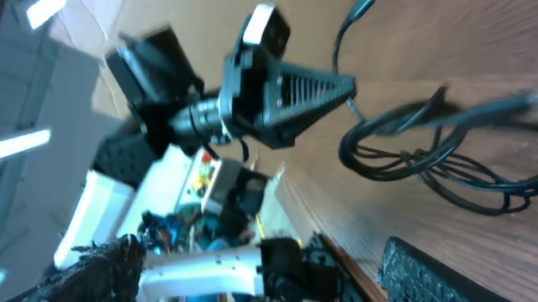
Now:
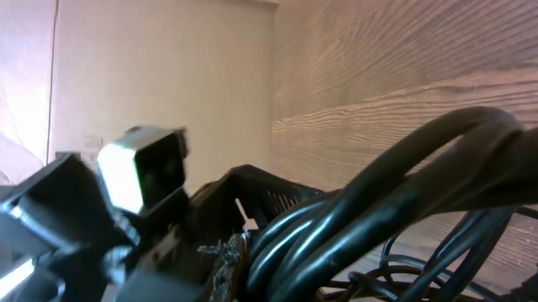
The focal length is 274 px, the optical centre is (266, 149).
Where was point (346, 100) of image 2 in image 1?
[425, 77]
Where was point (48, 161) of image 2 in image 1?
[110, 40]
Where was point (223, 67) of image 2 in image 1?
[296, 17]
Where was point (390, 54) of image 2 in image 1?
[496, 43]
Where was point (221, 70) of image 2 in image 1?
[294, 19]
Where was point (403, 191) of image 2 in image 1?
on the gripper
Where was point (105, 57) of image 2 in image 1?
out of view
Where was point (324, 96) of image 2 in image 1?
[398, 71]
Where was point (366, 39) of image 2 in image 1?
[472, 26]
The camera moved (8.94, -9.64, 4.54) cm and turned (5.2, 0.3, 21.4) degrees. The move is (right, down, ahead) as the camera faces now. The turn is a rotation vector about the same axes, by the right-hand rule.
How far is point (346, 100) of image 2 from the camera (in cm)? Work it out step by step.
Same point in image 1: (425, 77)
Lens distortion: small
Without the rotation = (425, 77) rotated by (-5.2, -0.3, -21.4) degrees = (387, 52)
Shift in y = 52 − 100 = -48 px
Pixels from centre = 52 − 149 = -97 px
Depth = (focal length × move down − pixels from centre × move ahead) ÷ shift = (274 × (-9.64) − (-97) × 4.54) ÷ (-48) = (-2641.36 − (-440.38)) ÷ (-48) = -2200.98 ÷ (-48) = 45.9 cm
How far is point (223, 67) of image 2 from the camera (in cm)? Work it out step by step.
Same point in image 1: (296, 17)
Lens distortion: small
Without the rotation = (296, 17) rotated by (-5.2, -0.3, -21.4) degrees = (250, 44)
Shift in x = 250 − 223 = 27 px
Pixels from centre = 250 − 266 = -16 px
Depth = (focal length × move right − pixels from centre × move ahead) ÷ shift = (274 × 8.94 − (-16) × 4.54) ÷ 27 = (2449.56 − (-72.64)) ÷ 27 = 2522.2 ÷ 27 = 93.4 cm
